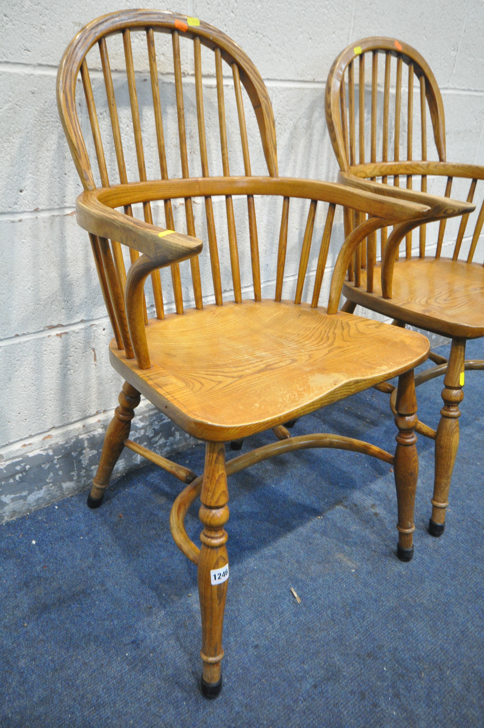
lens-to-wood grain seat located at (263, 363) distance (m): 1.03
depth of the curved arm rest located at (256, 188) (m): 1.22
farther from camera (the spot at pixel (148, 504) vs the back spindle located at (142, 168)): spot at pixel (148, 504)
distance from camera to the spot at pixel (74, 605) (m): 1.12
the spot at pixel (233, 4) distance from lens (m): 1.25
camera-to-spot at pixel (86, 553) distance (m): 1.22
